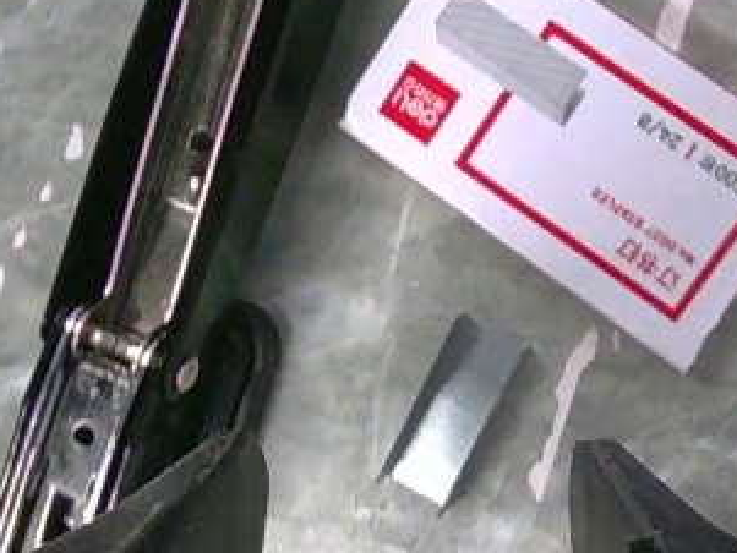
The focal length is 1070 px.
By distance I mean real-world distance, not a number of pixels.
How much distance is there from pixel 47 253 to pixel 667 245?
11.6cm

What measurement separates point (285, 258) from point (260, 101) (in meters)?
0.037

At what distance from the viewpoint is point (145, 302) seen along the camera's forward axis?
16.9cm

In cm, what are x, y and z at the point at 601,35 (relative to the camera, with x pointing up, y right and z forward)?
(3.6, 3.5, 16.1)

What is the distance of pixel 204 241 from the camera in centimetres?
16.7

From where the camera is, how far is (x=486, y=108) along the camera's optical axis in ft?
0.548

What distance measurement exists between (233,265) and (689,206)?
7.3 centimetres

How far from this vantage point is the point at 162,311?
0.169 metres

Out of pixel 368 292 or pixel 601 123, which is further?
pixel 368 292

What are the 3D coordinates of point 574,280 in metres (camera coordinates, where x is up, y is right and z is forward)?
(-0.001, 0.032, 0.165)

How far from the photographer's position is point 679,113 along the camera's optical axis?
0.516 ft

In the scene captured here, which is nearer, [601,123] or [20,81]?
[601,123]

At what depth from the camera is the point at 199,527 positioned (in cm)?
11.6

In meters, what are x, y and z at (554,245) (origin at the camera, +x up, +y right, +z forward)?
(0.005, 0.029, 0.165)

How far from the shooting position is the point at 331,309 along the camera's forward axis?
0.189 meters

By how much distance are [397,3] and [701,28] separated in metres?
0.051

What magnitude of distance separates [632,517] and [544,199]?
0.071 meters

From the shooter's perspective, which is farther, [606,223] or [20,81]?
[20,81]

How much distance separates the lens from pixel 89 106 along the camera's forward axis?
0.663 feet

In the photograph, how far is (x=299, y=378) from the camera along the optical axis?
19.2 cm

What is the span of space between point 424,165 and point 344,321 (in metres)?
0.034
